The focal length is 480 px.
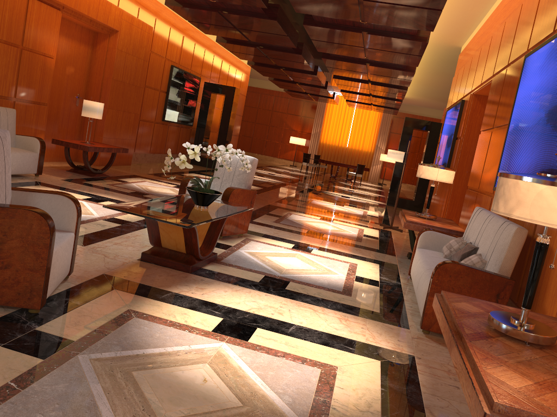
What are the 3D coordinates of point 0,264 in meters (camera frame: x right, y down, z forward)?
(-1.52, 0.41, 2.63)

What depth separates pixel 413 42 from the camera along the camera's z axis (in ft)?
27.0

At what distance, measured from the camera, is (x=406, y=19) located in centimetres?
698

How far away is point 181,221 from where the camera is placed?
11.9 ft

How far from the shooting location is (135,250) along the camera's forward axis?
4383mm

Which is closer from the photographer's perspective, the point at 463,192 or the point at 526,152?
the point at 526,152

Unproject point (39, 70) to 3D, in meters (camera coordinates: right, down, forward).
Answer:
(-3.89, -1.93, 7.86)

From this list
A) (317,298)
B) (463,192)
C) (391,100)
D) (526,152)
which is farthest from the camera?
(391,100)

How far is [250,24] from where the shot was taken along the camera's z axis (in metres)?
9.19

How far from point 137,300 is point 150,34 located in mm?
8821

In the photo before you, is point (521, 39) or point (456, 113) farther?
point (456, 113)

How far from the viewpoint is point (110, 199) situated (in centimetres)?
654

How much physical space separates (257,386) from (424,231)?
10.8 feet

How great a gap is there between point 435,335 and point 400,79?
9.41 m

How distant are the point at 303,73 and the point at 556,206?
12.9 metres

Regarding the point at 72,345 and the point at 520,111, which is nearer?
the point at 72,345

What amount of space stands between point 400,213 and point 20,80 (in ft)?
20.0

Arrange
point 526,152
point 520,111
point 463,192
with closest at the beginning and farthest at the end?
1. point 526,152
2. point 520,111
3. point 463,192

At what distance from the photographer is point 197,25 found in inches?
406

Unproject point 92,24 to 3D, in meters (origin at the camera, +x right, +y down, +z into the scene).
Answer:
(-3.46, -3.07, 8.97)

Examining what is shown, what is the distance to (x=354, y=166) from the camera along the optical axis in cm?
2032

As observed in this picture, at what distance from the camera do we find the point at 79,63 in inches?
370

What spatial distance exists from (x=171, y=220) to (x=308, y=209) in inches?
237
